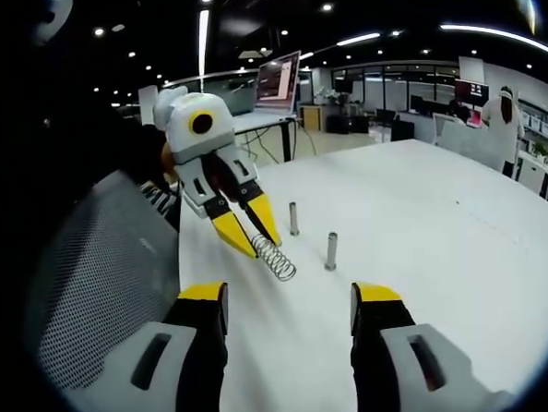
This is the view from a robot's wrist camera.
Q: Next, the distance between the point at (387, 143) and the point at (157, 218).
1: 454 millimeters
2: 993 millimeters
3: 672 millimeters
4: 307 millimeters
A: 2
Q: What distance separates the point at (219, 241) from the camera?
1: 717 millimeters
2: 333 millimeters
3: 1542 millimeters
4: 155 millimeters
A: 2
Q: The point at (143, 300) is how far from the camera?
1: 191 millimeters
2: 128 millimeters
3: 86 millimeters
A: 1
Q: Tell me the distance between the point at (143, 300) and the point at (219, 241).
1: 171 millimeters
2: 252 millimeters
A: 1
Q: Of the point at (237, 172) and the point at (157, 218), which one is farther from the camera?
1: the point at (237, 172)
2: the point at (157, 218)
A: 2
Q: Checking: how far is the point at (303, 244) from my camera right now?
1: 304 millimeters
2: 472 millimeters
A: 1
Q: Please tell me the depth of the point at (213, 191) as seen from the camera.
1: 129 millimeters
2: 192 millimeters
A: 2
